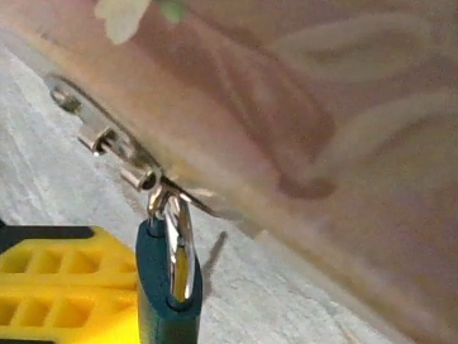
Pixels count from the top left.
The spot at pixel (x=59, y=171) and the spot at pixel (x=120, y=337): which of them is farther from the lens?

the spot at pixel (x=59, y=171)

Depth check: which is nearer the camera, the spot at pixel (x=133, y=337) or the spot at pixel (x=318, y=305)?

the spot at pixel (x=133, y=337)

Estimate how far from the lens the spot at pixel (x=11, y=141) is.

17.2 inches

how much further back is the spot at pixel (x=57, y=163) compared to the spot at pixel (x=207, y=332)

3.5 inches

Work out how far the spot at pixel (x=120, y=337) is from the spot at pixel (x=11, y=141).

14.4 inches

